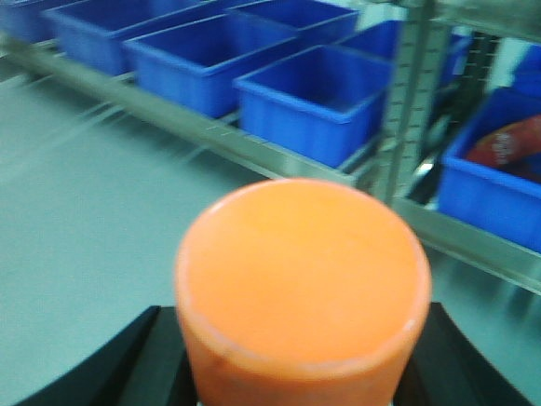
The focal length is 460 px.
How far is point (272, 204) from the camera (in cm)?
10.5
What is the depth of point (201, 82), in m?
1.352
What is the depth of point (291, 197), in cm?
10.6
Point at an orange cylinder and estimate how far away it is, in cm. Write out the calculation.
Position in the image: (303, 298)
Edges: (177, 312), (427, 312)
Size in pixels = 427 − 177 = 250 px
True size ≈ 4.6 cm
Depth = focal length × true size / size in pixels = 460 × 4.6 / 250 = 8.5 cm
